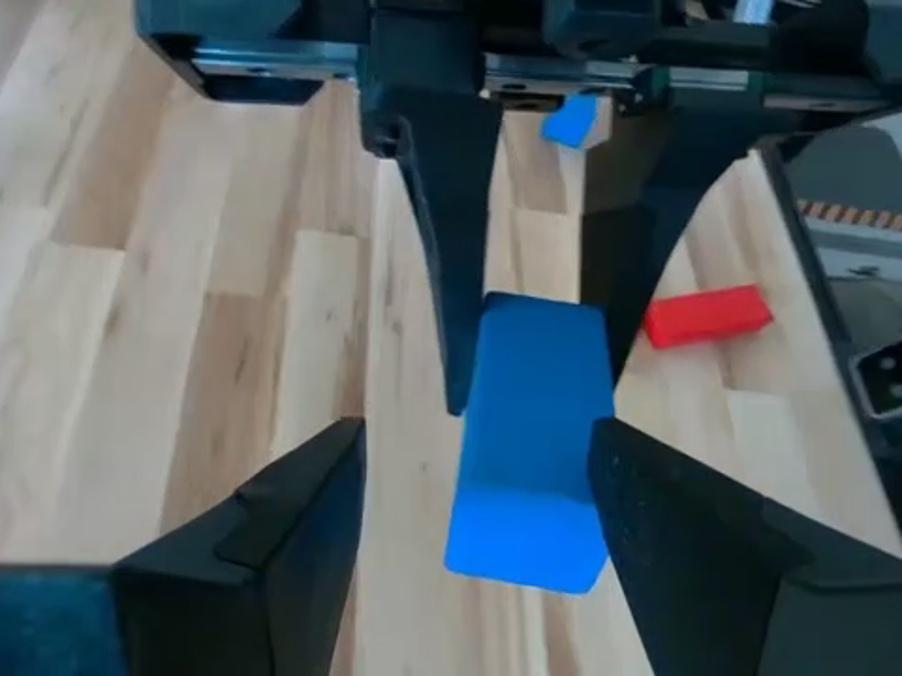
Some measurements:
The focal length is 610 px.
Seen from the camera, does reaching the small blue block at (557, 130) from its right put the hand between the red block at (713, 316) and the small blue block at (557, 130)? yes
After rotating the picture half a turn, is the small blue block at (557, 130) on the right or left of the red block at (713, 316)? right
